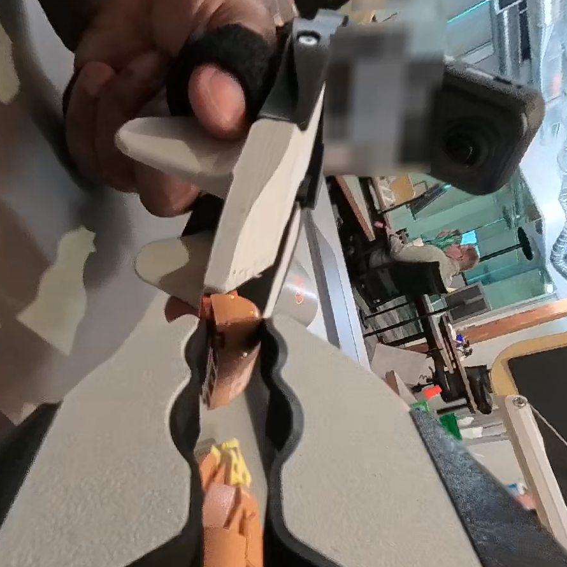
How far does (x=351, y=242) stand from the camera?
449.4 centimetres

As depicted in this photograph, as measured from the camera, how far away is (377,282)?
4316 mm

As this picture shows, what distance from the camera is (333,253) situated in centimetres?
77.5

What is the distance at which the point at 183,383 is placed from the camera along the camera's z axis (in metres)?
0.098

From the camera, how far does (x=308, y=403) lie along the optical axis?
0.313 feet

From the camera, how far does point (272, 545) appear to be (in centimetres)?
7.0

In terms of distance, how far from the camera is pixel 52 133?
234 mm

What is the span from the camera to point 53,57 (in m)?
0.262
